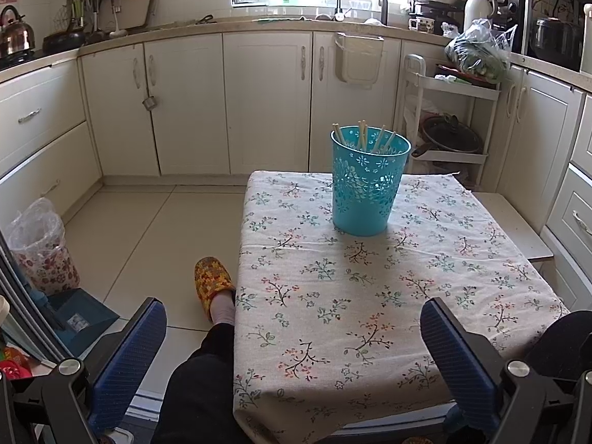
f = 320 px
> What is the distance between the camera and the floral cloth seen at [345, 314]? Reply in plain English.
I'd say 0.390 meters.
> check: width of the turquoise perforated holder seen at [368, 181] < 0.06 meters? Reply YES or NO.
NO
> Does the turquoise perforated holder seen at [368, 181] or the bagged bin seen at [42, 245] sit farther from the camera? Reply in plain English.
Farther: the bagged bin
